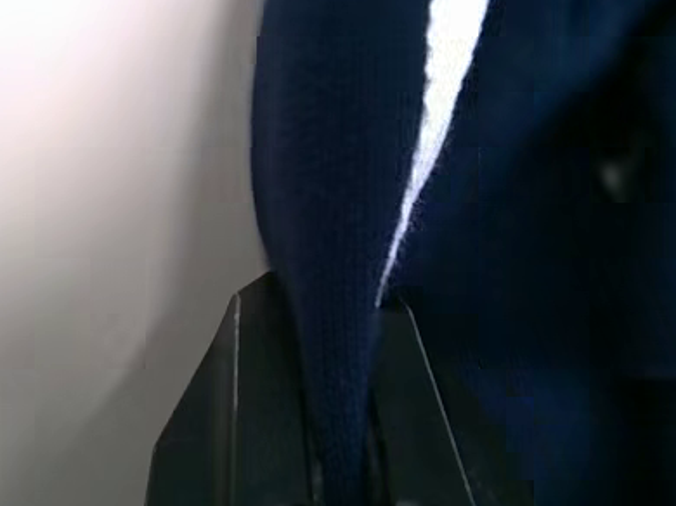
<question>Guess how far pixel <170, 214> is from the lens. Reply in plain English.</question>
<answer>It's roughly 0.101 m from the lens.</answer>
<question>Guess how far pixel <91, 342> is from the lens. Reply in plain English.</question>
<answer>It's roughly 0.094 m from the lens.</answer>
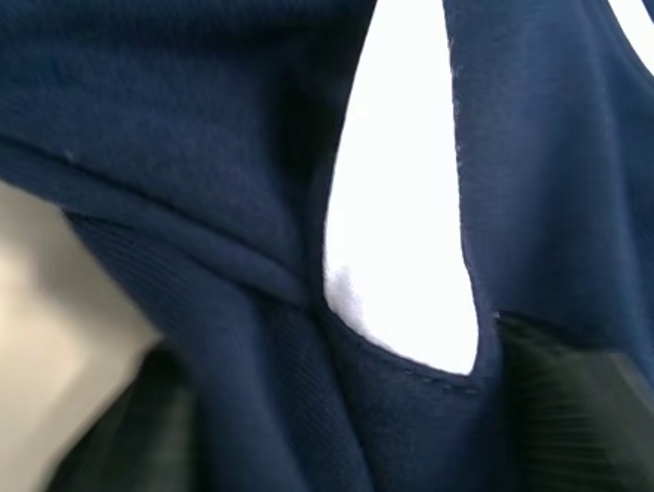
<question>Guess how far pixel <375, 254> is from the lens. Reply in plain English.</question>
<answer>It's roughly 0.075 m from the lens.</answer>
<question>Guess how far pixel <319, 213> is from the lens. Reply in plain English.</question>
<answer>It's roughly 0.074 m from the lens.</answer>
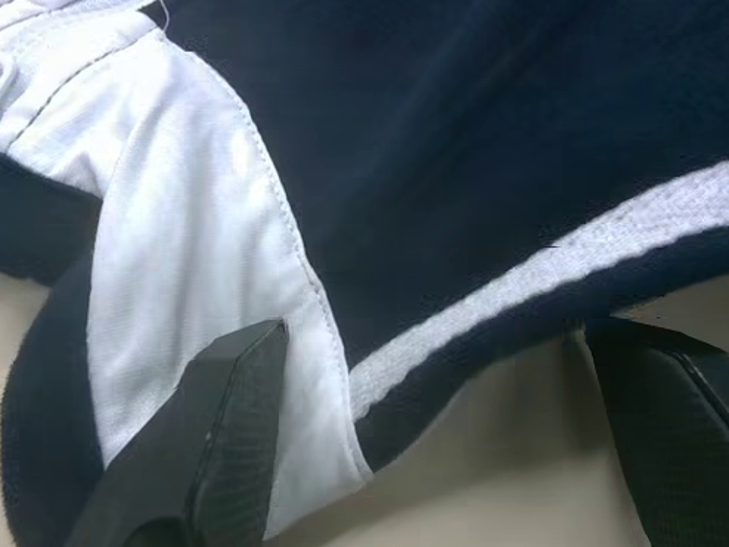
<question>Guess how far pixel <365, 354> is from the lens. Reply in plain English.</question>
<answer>It's roughly 0.095 m from the lens.</answer>
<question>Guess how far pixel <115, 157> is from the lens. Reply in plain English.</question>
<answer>It's roughly 0.112 m from the lens.</answer>
